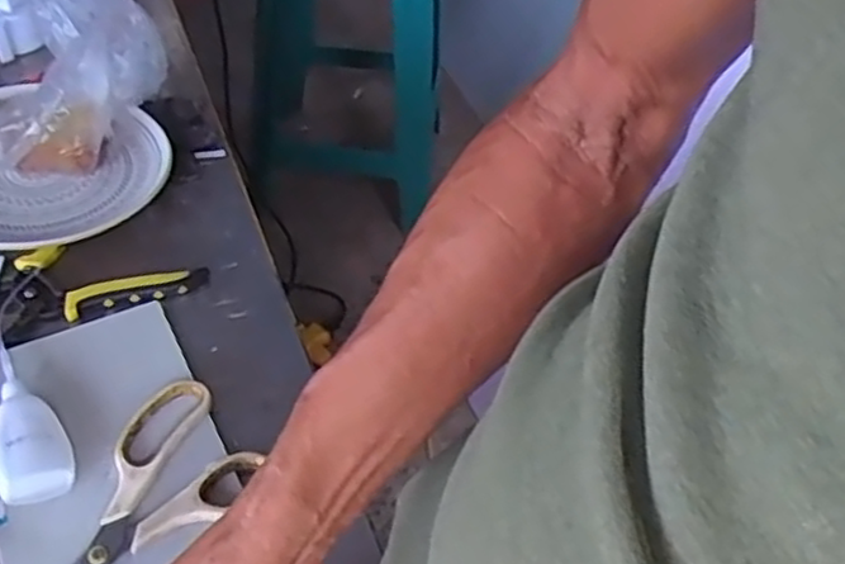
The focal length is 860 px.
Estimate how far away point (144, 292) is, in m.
0.607
